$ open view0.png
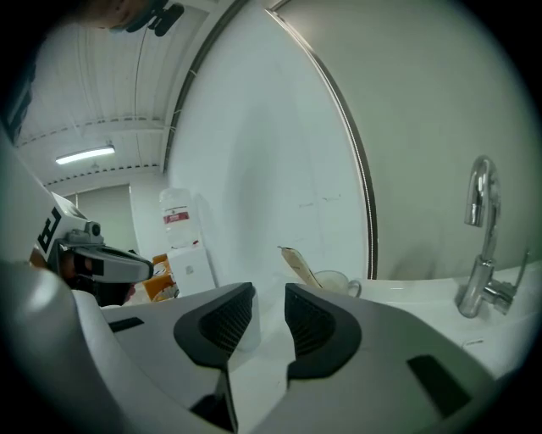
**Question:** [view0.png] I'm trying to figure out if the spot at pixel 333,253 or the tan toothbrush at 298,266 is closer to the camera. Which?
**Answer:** the tan toothbrush at 298,266

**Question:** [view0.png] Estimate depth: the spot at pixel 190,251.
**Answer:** ~852 mm

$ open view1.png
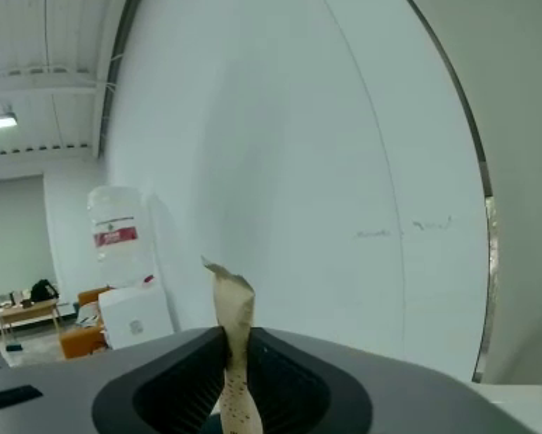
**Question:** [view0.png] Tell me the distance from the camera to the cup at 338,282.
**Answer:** ~219 mm

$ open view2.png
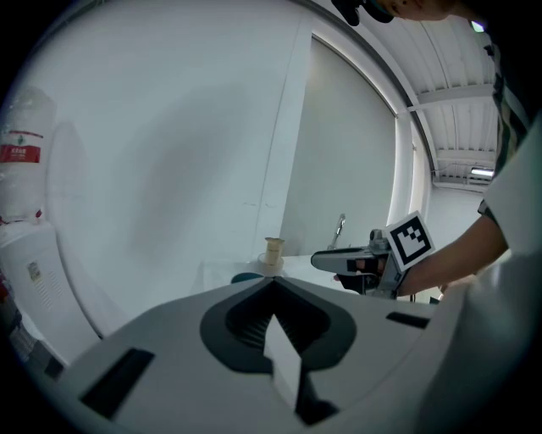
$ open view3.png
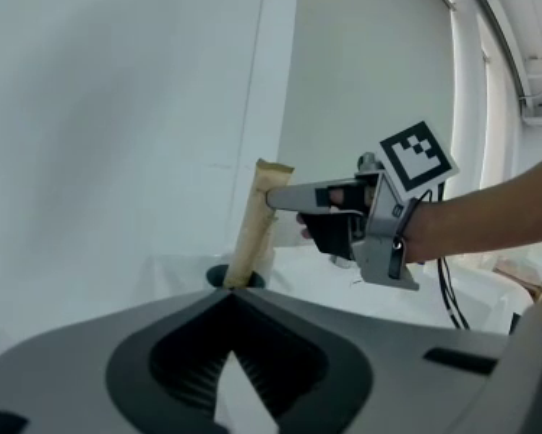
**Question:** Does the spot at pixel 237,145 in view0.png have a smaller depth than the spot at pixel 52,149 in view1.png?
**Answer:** yes

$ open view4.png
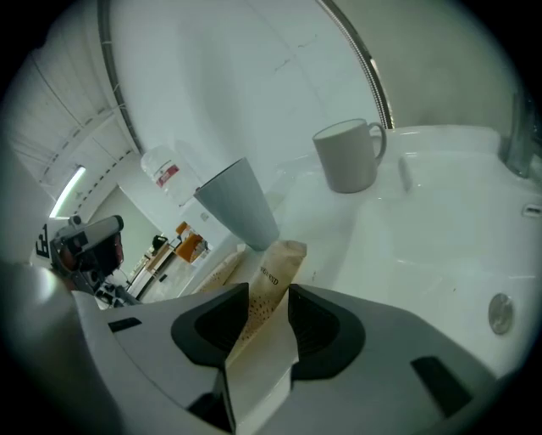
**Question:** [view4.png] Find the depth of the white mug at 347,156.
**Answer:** ~144 mm

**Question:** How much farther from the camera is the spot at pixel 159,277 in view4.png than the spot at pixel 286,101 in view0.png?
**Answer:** 2288 mm

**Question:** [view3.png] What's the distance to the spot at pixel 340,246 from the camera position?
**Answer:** ~269 mm

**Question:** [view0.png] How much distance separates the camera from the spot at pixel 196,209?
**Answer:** ~1013 mm

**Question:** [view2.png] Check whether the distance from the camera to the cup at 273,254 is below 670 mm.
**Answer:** yes

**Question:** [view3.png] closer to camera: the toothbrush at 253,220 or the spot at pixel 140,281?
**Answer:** the toothbrush at 253,220

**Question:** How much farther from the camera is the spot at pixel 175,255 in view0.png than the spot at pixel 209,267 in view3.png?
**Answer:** 304 mm

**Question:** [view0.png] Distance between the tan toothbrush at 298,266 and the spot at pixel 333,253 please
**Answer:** ~156 mm

